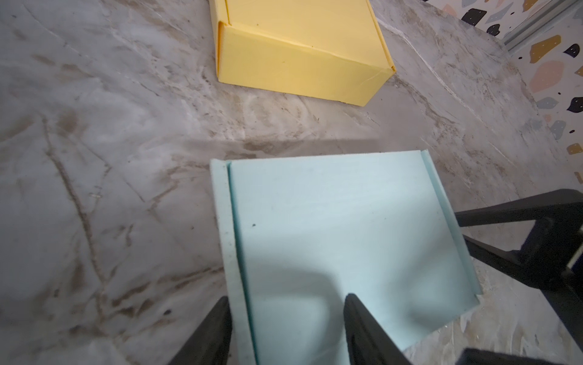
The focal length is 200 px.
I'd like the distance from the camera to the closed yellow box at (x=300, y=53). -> 5.8in.
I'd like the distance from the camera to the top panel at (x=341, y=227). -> 4.4in.
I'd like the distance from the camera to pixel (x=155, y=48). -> 5.8in.
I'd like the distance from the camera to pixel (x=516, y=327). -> 8.1in.
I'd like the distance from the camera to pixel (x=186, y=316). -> 4.3in.
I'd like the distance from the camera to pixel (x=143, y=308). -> 4.1in.
